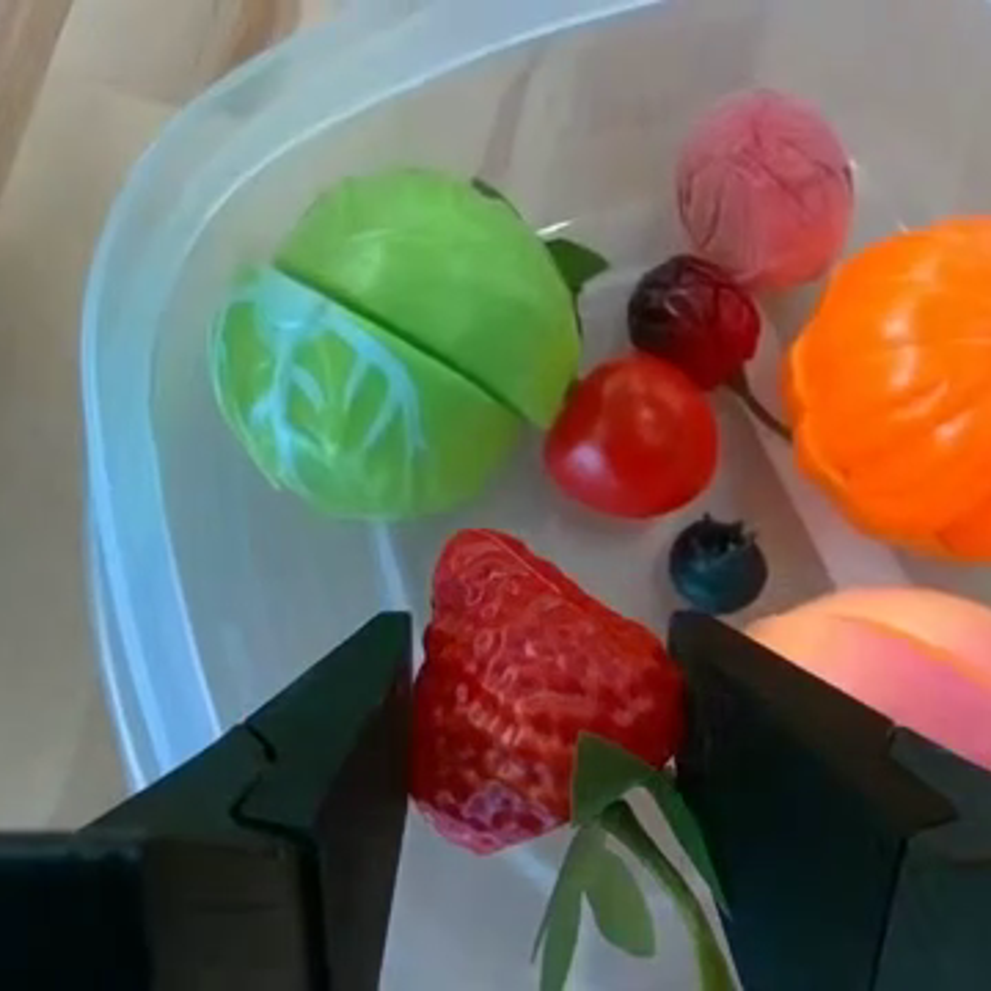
<question>Out of the green cabbage and the red strawberry, which one is the farther away?</question>
<answer>green cabbage</answer>
<question>What distance is the cherry tomato from the camera at, in inches? A rough figure will do. Digits only.</question>
<answer>5</answer>
<question>How far apart, point to point, are the cherry tomato near (634, 439) and the red strawberry near (524, 686), in inches? A rough figure will do. Digits only.</question>
<answer>2</answer>
<question>What's your best estimate of how long the green cabbage is, in inches? A rough figure will do. Digits only.</question>
<answer>2</answer>
